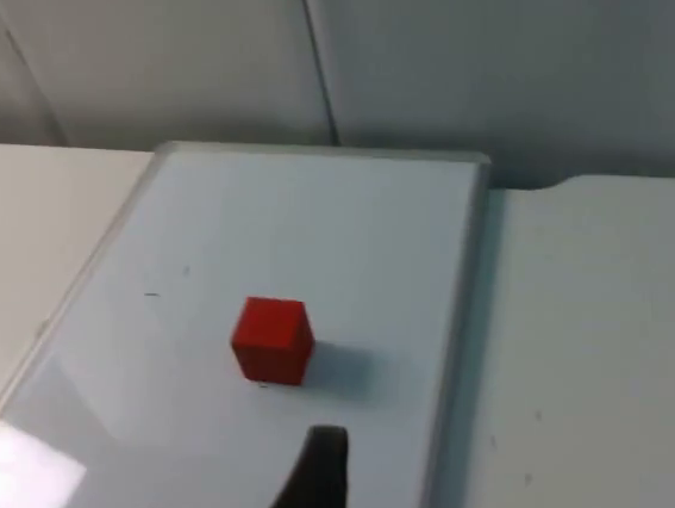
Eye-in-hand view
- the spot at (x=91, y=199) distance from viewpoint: 81.3 cm
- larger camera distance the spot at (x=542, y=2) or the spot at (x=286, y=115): the spot at (x=286, y=115)
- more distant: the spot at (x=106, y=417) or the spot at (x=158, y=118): the spot at (x=158, y=118)
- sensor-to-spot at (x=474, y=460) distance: 51.8 cm
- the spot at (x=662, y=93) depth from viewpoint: 67.8 cm
